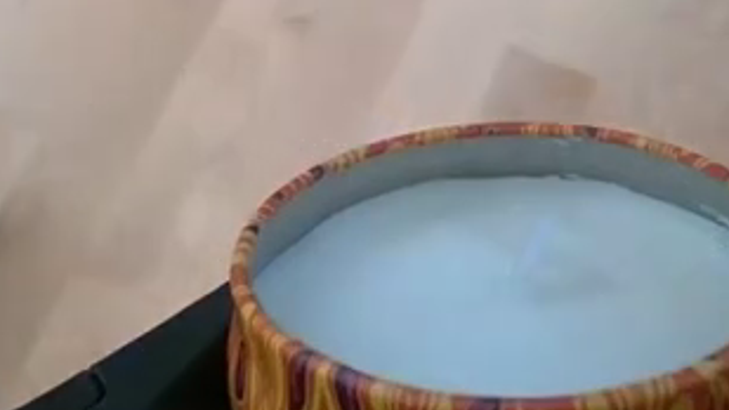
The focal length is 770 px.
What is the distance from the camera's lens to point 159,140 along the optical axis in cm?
38.0

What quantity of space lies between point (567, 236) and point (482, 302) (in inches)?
0.59

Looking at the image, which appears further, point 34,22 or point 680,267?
point 34,22

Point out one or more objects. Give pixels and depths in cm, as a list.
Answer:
- patterned candle tin (520, 347): 7.6 cm

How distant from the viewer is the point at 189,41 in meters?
0.389

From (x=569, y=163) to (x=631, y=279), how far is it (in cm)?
2.1

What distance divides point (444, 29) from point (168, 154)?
0.492 ft

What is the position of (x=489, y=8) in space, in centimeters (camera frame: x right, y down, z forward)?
(6.4, -10.1, 38.2)

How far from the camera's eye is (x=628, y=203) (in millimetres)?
93

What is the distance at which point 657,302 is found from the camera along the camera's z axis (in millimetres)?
79

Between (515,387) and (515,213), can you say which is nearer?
(515,387)

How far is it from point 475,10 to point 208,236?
0.173m

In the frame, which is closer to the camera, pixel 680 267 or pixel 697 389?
pixel 697 389

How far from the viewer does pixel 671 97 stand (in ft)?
1.198

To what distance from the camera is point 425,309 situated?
8.2 cm

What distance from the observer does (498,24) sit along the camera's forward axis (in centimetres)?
38.0

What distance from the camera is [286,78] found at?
0.382 metres

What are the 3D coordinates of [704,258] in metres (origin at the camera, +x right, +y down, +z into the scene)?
(0.038, 0.006, 0.083)
